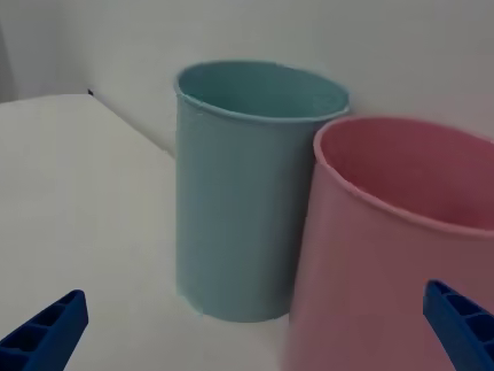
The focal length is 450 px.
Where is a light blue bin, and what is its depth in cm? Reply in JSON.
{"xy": [245, 153], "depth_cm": 35.9}
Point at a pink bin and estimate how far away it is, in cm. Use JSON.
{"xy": [360, 353], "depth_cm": 30.2}
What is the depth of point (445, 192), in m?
0.367
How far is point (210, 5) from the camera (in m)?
0.580
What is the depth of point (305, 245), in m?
0.336
